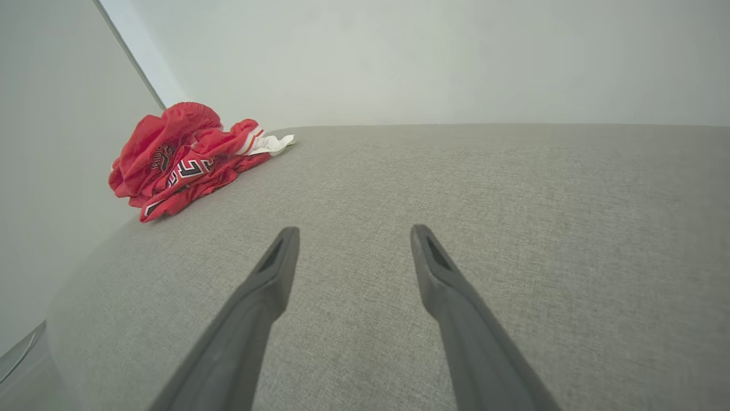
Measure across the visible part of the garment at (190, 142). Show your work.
True size ≈ 12.7 cm
Opposite edges: (171, 107), (217, 189)
Size in pixels = √((217 − 171)² + (189 − 107)²) = 94 px
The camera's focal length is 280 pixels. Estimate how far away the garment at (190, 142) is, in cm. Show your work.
Depth = focal length × true size / size in pixels = 280 × 12.7 / 94 = 37.8 cm
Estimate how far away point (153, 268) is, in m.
0.302
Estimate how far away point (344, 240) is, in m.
0.238
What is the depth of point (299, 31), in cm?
59.5
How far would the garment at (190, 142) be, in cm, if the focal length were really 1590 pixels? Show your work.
Depth = focal length × true size / size in pixels = 1590 × 12.7 / 94 = 214.8 cm
